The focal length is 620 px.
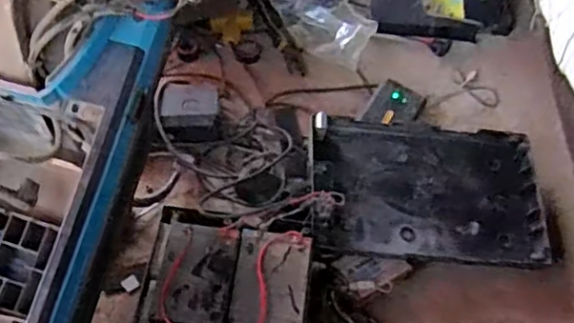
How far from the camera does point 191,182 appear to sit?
39.48 inches

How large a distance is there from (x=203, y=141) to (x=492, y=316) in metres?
0.516

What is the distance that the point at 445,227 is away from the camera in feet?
3.102

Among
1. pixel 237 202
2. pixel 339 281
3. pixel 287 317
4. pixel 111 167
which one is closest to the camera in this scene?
pixel 111 167

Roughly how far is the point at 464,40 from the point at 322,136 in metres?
0.434

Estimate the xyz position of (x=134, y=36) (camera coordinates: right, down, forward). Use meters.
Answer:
(-0.176, -0.143, 0.722)

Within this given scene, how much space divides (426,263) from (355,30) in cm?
46.8

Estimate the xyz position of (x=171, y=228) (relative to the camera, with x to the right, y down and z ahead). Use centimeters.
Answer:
(-16.0, 9.2, 84.3)

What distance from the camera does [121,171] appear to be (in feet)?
2.350

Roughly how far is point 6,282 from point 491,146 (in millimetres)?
734

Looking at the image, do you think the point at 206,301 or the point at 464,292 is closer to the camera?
the point at 206,301

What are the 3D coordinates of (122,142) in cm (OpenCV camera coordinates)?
(-18.9, -2.2, 70.7)

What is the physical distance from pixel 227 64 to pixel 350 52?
0.731ft

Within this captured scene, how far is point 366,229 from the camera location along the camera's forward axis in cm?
92.3

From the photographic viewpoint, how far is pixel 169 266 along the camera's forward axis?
0.802 meters

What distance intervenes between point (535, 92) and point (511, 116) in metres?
0.062

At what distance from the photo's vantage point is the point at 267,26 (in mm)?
1194

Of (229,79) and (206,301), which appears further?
(229,79)

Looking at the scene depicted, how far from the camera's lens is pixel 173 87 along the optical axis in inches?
41.15

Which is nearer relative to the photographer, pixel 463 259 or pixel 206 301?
pixel 206 301

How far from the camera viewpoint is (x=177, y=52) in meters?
1.158

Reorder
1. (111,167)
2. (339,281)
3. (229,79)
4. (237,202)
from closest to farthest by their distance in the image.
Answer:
(111,167) < (339,281) < (237,202) < (229,79)

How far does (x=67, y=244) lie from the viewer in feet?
2.099
